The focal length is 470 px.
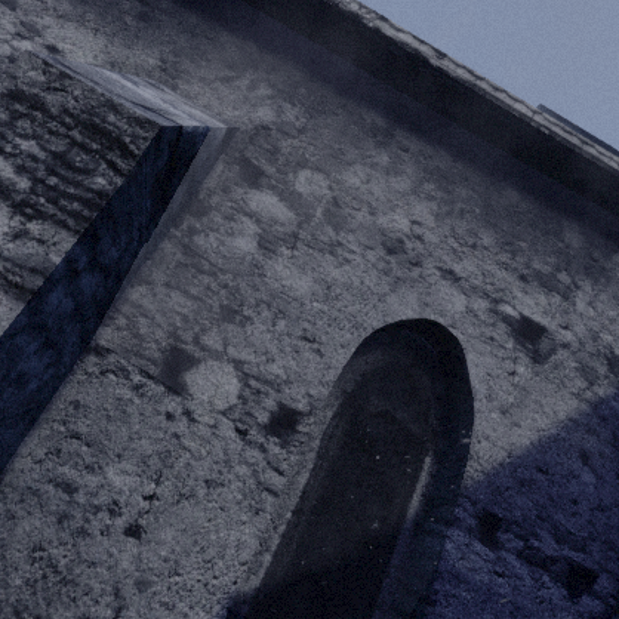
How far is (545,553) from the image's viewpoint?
3.14m

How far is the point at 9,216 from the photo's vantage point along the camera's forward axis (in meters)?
1.80

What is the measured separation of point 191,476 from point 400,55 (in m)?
3.33

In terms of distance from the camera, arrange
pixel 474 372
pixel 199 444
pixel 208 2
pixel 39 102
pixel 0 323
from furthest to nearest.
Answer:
pixel 208 2, pixel 474 372, pixel 199 444, pixel 39 102, pixel 0 323

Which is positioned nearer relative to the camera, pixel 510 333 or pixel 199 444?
pixel 199 444

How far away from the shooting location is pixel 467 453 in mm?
3210

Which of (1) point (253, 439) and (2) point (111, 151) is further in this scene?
(1) point (253, 439)

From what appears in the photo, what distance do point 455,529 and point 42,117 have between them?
10.4 feet

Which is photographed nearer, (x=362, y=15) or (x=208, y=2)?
(x=362, y=15)

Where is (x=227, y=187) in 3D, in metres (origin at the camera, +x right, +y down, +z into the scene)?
(-0.59, -0.87, 3.29)

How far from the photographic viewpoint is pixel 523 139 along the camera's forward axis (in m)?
3.87

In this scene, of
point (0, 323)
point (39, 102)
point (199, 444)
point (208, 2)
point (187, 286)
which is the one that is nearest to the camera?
point (0, 323)

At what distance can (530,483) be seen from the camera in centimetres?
325

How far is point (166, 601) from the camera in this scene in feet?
8.15

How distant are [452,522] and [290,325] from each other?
1564 mm

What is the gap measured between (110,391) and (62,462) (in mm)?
439

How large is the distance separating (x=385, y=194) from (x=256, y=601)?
114 inches

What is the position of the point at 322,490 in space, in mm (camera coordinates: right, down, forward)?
(69, 1199, 3209)

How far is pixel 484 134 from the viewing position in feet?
13.1

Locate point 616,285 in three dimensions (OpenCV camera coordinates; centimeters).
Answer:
(244, -21, 397)

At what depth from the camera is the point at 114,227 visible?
2.17 meters

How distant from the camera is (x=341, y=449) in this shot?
10.9 ft

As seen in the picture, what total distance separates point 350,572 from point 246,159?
9.45ft
